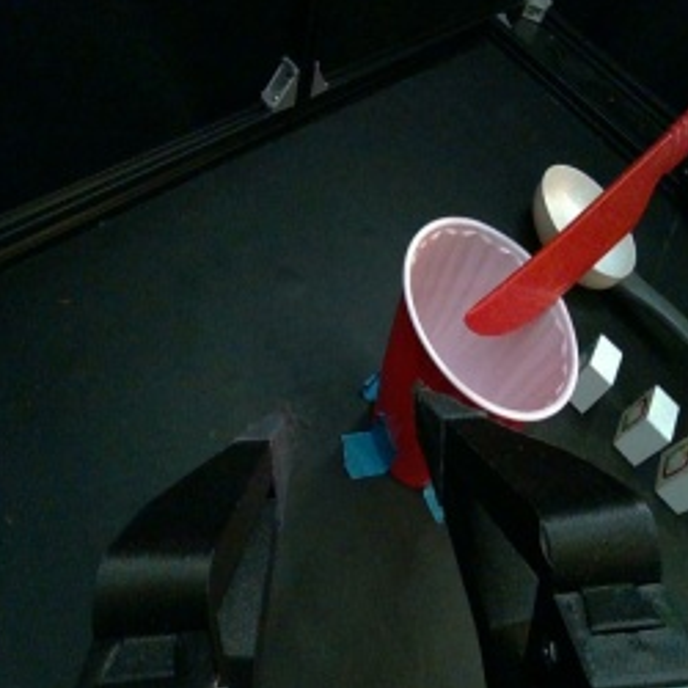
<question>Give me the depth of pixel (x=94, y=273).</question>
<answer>31.5 cm</answer>
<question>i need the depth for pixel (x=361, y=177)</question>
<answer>45.3 cm</answer>
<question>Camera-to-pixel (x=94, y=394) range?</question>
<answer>27.5 cm</answer>
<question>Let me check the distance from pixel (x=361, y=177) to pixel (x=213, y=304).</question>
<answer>20.2 cm</answer>
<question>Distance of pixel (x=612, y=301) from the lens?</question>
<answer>48.0 cm</answer>
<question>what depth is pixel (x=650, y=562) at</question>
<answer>7.1 cm</answer>
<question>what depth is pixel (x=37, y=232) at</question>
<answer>30.6 cm</answer>
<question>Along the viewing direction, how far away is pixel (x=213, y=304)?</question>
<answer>33.0 cm</answer>
